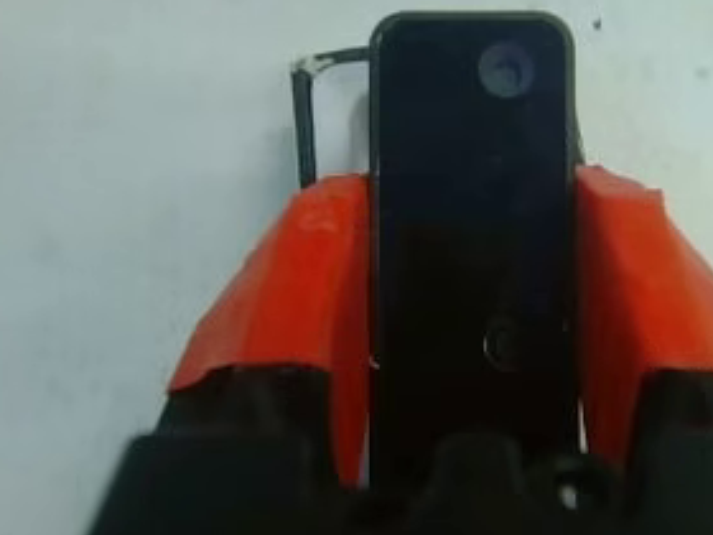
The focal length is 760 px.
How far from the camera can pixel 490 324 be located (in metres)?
0.107

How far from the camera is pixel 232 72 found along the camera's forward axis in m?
0.165

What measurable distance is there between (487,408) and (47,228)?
101mm

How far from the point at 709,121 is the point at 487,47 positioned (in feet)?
0.215

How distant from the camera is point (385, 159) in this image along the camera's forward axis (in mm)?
111

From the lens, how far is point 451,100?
0.109m

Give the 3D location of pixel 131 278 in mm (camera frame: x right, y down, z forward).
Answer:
(-43, 2, 156)

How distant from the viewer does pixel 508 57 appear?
10.8cm

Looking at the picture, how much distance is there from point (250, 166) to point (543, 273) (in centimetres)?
7.4

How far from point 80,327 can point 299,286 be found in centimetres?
8.2

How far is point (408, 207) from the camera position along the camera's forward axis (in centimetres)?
11.0

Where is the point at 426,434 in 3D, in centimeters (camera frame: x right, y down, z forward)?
(1.0, 2.4, 10.8)

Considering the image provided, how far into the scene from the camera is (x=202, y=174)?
160 millimetres

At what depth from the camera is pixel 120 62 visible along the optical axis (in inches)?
6.69

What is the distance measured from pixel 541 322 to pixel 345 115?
0.179 feet

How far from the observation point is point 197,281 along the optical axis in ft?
0.505

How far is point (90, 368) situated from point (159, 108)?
55 millimetres

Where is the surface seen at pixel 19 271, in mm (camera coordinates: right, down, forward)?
(-66, 1, 161)
